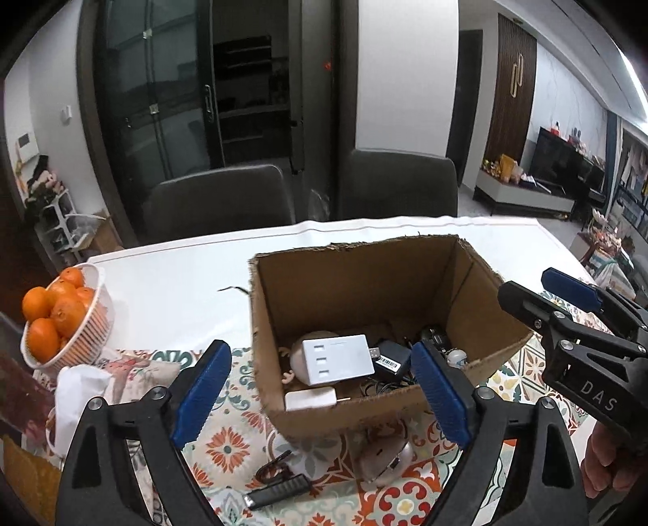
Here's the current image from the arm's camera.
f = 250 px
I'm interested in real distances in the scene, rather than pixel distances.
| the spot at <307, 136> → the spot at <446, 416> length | 1.548 m |
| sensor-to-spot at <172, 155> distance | 1.134 m |
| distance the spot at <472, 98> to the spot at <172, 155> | 2.998 m |
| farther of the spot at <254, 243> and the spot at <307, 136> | the spot at <307, 136> |
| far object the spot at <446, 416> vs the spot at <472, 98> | the spot at <472, 98> |
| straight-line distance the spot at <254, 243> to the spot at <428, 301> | 0.351 m |
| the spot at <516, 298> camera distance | 0.114 m |
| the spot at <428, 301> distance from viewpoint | 0.328 m |
